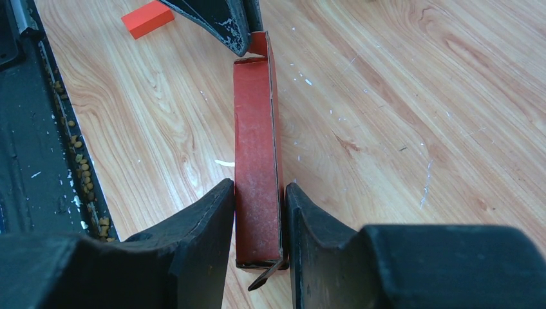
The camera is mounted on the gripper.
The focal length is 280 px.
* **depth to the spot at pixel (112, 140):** 26 cm
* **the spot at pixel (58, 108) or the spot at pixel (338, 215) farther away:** the spot at pixel (58, 108)
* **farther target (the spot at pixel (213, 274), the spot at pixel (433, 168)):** the spot at pixel (433, 168)
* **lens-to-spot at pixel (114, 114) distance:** 27 cm
